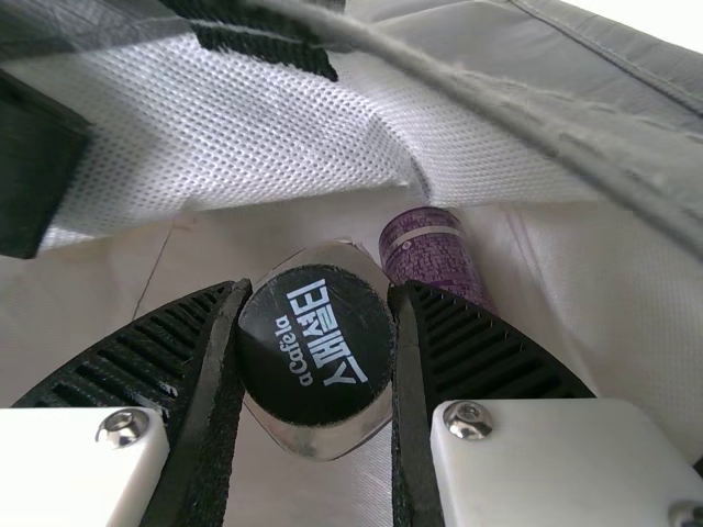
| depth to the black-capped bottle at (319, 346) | 98 mm |
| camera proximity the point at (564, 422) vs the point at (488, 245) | the point at (564, 422) |
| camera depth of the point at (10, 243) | 67 mm |
